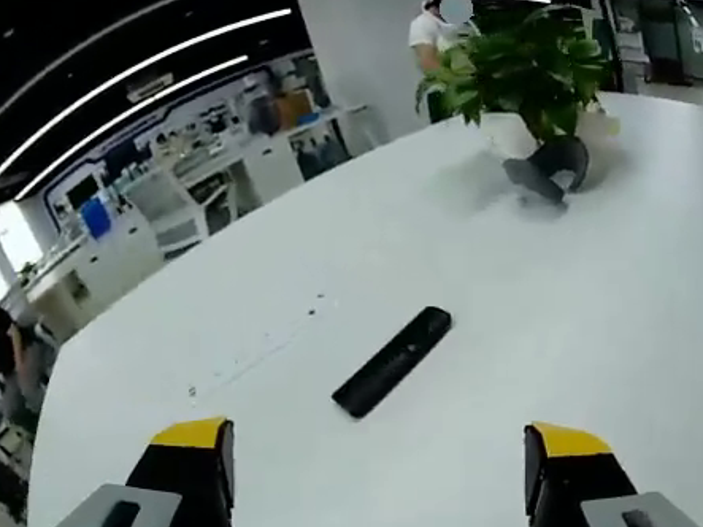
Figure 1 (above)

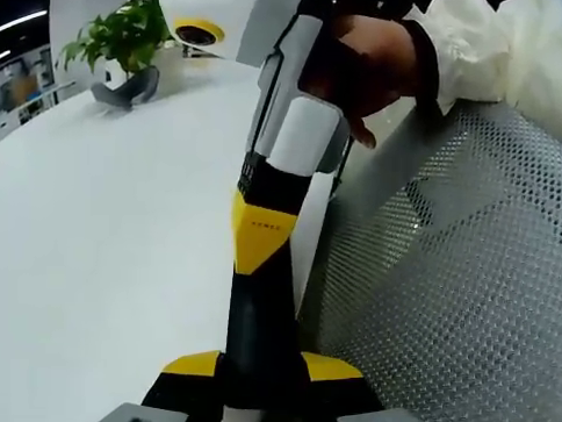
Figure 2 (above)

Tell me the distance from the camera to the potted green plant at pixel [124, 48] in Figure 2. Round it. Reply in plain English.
Close to 41 cm.

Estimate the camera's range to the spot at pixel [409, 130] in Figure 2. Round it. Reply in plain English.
Roughly 17 cm from the viewpoint.

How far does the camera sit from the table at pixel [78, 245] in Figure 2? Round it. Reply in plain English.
Maybe 16 cm.

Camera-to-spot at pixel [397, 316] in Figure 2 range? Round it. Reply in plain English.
Its depth is about 11 cm.

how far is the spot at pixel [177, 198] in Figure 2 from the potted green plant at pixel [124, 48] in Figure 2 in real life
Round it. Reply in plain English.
Looks like 51 cm.

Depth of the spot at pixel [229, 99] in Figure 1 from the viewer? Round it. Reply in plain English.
About 446 cm.

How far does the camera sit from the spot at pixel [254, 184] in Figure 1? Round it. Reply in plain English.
241 cm, roughly.

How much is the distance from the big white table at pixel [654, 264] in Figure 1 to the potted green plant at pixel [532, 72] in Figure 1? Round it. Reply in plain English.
approx 36 cm

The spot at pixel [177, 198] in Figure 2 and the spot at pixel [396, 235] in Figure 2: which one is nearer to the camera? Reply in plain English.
The closer one is the spot at pixel [396, 235] in Figure 2.

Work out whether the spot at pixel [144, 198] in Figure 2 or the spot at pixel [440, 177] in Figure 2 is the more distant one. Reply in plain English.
The spot at pixel [144, 198] in Figure 2, I'd say.

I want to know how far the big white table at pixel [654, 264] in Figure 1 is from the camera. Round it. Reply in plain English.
Looks like 28 cm.

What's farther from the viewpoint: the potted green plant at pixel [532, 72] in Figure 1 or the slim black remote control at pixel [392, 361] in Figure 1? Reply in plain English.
the potted green plant

